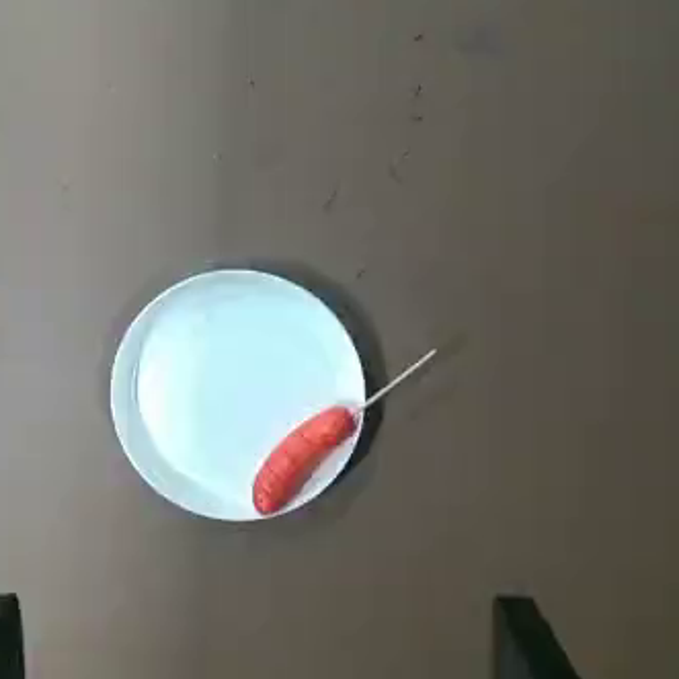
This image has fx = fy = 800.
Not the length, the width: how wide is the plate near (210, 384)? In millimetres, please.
186mm
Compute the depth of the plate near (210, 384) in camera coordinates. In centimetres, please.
58.7cm
